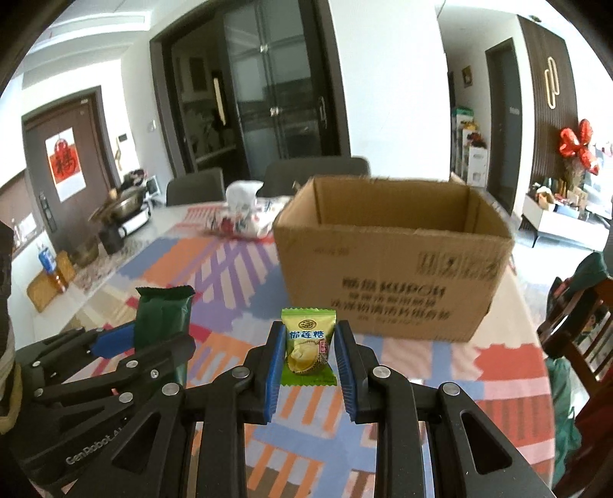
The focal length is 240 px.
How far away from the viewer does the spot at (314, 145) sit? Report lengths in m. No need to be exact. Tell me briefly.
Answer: 1.43 m from the camera.
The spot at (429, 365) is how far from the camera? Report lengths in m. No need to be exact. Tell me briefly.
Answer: Around 0.23 m.
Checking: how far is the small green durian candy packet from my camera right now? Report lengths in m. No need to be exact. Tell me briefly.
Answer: I'd estimate 0.11 m.
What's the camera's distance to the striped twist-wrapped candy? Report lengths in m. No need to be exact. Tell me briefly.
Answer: There isn't a striped twist-wrapped candy in this view.
